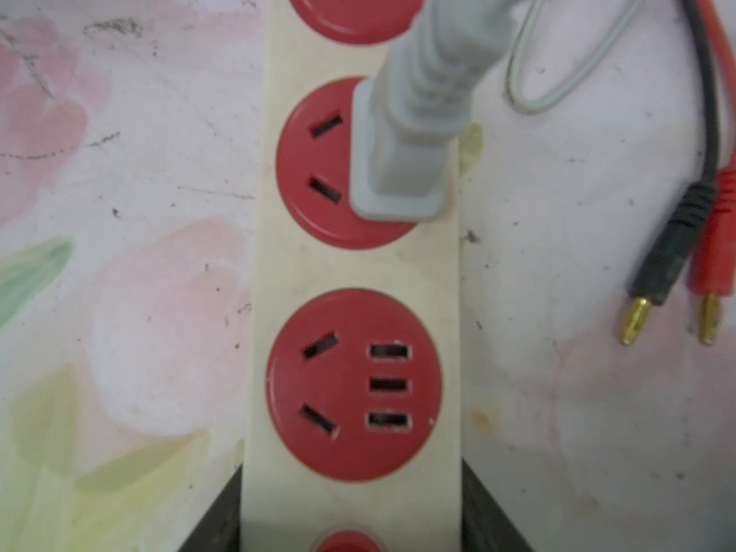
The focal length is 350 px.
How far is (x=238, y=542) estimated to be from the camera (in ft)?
0.22

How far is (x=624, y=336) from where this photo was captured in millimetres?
100

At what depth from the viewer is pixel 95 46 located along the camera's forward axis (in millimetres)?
115

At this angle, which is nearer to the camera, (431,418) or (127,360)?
(431,418)

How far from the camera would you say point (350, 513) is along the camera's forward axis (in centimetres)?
7.0

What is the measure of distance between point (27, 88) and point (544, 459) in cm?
20.1

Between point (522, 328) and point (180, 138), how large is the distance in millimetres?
121

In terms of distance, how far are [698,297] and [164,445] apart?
0.528 feet

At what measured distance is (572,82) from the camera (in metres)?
0.11

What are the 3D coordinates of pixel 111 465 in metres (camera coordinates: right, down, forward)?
(-0.078, 0.054, 0.101)

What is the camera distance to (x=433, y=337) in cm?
7.4

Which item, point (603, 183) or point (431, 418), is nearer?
point (431, 418)

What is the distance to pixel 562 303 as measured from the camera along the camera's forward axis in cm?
10.5

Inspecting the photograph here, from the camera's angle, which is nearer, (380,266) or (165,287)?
(380,266)

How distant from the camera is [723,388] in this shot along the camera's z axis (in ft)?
0.34

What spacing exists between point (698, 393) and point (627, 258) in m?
0.04

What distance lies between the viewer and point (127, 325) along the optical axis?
10.5 cm

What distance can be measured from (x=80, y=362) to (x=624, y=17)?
0.646 feet

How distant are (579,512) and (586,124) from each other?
4.11 inches

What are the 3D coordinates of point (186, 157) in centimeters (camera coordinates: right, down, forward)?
(-6.0, -3.7, 11.0)

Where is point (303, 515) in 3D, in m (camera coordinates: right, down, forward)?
(-0.013, 0.045, 0.070)
